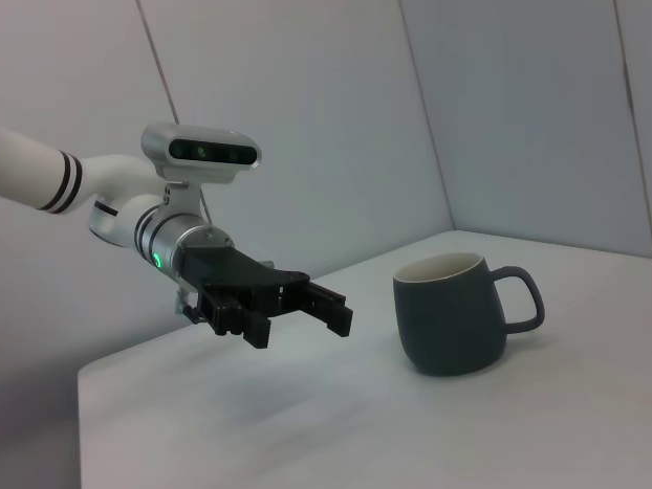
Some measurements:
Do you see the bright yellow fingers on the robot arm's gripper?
The gripper's fingers are black, not yellow
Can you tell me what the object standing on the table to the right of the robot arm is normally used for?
Holding drinks
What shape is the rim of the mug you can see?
The rim of the mug is round.
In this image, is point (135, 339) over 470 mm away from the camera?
Yep.
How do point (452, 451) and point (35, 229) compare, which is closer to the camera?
point (452, 451)
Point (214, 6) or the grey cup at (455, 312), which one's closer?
grey cup at (455, 312)
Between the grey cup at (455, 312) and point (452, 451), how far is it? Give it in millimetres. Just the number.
125
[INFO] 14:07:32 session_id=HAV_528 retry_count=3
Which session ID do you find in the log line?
The session ID in the log line is HAV_528.
